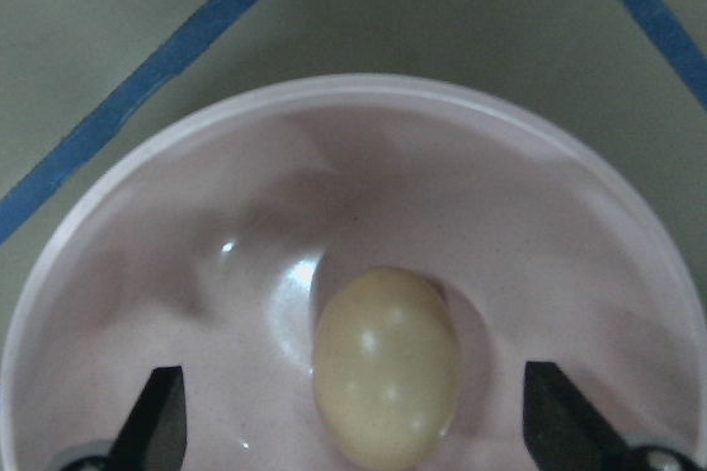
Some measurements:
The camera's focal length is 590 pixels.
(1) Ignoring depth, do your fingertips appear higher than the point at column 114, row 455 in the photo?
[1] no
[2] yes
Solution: 2
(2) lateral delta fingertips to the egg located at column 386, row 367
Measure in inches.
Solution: Right by 0.4 inches
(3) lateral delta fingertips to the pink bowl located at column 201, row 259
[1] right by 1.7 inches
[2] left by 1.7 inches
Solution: 2
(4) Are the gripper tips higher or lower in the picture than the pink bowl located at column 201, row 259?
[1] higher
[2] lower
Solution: 2
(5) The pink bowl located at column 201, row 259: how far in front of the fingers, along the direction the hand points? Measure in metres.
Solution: 0.012 metres
